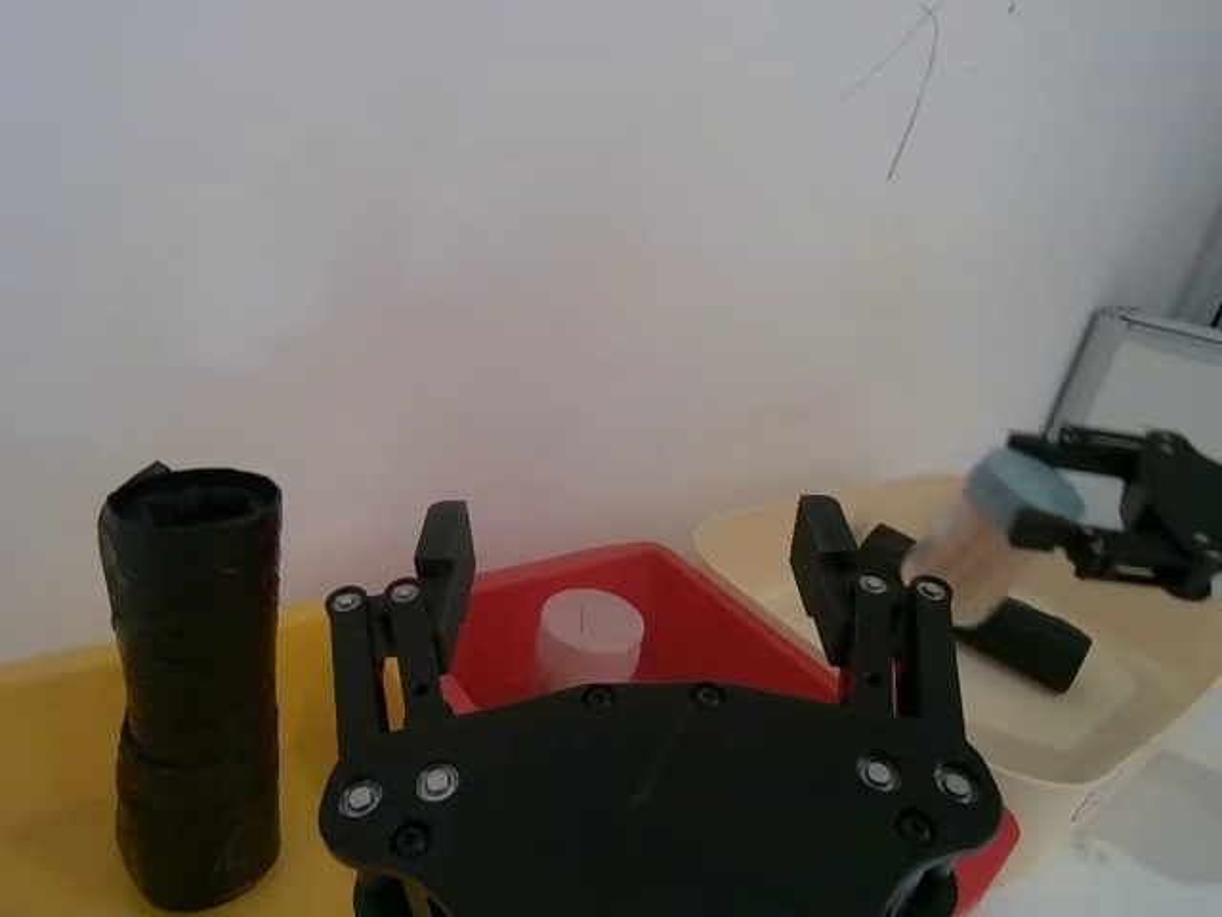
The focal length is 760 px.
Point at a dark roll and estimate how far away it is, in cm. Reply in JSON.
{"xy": [188, 539], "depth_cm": 21.7}
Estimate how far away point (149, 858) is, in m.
0.268
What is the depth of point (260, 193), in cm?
30.4
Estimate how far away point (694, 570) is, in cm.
48.2
